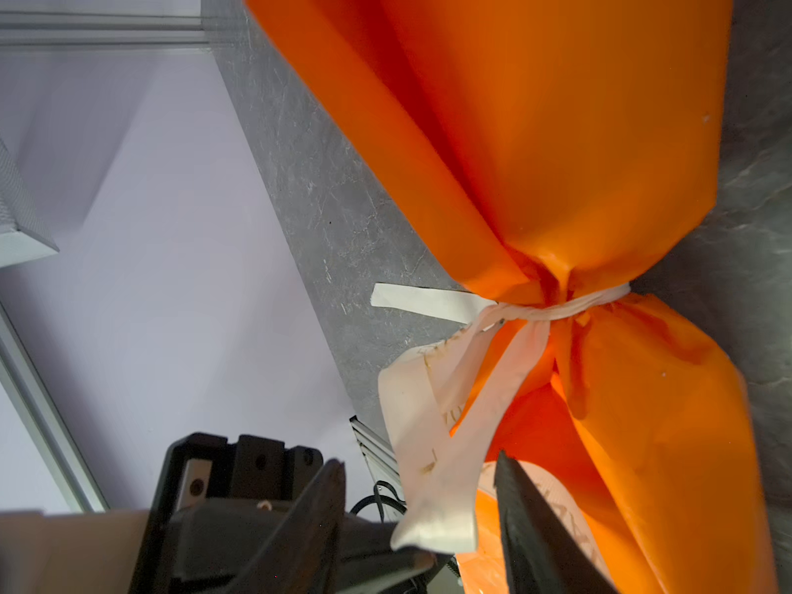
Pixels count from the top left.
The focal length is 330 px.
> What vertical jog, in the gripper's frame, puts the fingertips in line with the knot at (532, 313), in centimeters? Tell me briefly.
Shift 2.1 centimeters up.
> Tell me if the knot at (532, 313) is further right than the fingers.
Yes
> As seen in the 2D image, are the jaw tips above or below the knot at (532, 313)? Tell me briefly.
In the 2D image, the jaw tips are below the knot at (532, 313).
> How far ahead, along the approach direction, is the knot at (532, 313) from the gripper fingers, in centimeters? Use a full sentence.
The forward offset of the knot at (532, 313) from the gripper's fingertips along the approach axis is 4.8 centimeters.
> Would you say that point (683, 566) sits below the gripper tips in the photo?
Yes.
